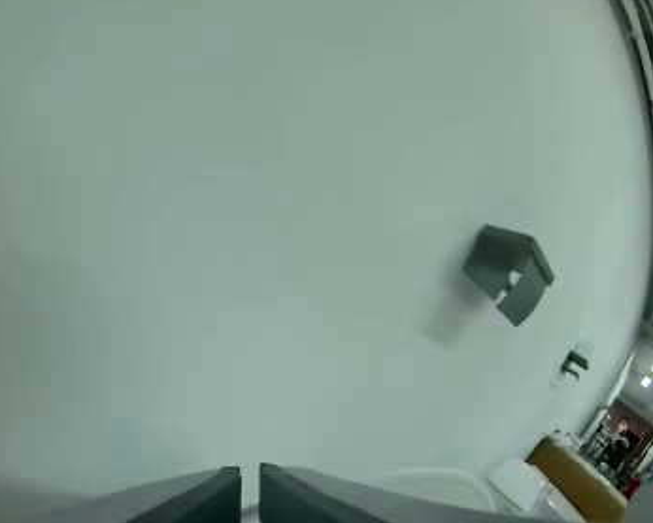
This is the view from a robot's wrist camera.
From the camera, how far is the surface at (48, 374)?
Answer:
0.23 meters
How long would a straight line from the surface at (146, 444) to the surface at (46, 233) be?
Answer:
0.34 meters
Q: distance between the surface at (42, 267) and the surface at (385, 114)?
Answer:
0.47 meters
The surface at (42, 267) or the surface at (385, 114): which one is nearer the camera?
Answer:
the surface at (42, 267)
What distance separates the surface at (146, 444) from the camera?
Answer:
0.32 meters
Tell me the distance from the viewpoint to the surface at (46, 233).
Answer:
0.21 meters
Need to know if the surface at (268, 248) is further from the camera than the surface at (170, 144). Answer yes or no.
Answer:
yes
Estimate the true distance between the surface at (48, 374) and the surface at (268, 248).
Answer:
0.34 meters
